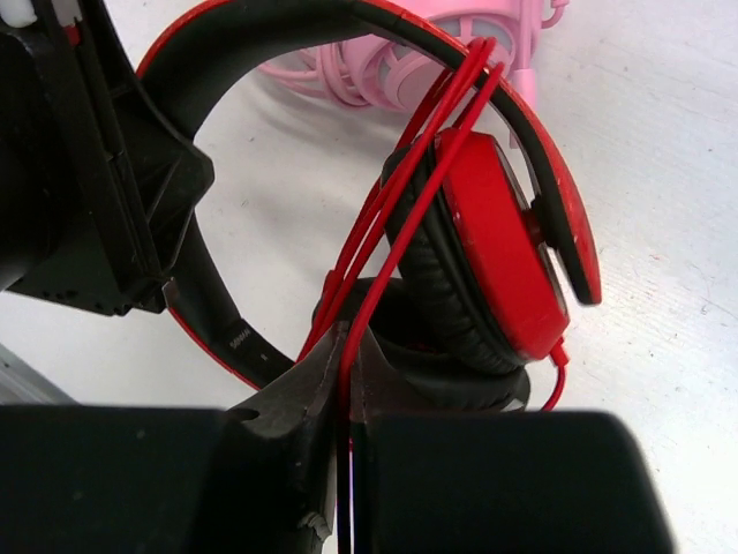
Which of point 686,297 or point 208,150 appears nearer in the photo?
point 686,297

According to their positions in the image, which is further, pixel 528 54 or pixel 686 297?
pixel 686 297

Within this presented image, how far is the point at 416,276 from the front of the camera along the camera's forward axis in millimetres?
148

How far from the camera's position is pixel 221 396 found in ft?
1.075

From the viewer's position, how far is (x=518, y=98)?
143 mm

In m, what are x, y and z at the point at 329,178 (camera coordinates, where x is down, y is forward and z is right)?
(-0.072, 0.309, -0.027)

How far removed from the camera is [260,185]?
1.049 feet

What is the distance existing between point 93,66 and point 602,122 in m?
0.268

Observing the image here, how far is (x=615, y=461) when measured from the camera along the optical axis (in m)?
0.031

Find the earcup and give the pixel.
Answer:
[496, 255]

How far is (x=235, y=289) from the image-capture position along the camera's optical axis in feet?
1.065

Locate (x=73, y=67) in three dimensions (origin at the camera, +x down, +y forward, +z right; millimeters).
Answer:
(-48, 99, -66)

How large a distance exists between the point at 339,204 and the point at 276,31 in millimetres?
159

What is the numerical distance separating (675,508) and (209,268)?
195mm

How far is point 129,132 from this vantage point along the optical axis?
0.496ft

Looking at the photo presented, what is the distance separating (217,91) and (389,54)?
8.9cm

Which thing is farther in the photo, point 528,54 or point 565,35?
point 565,35

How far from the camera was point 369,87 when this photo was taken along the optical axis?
0.798 feet
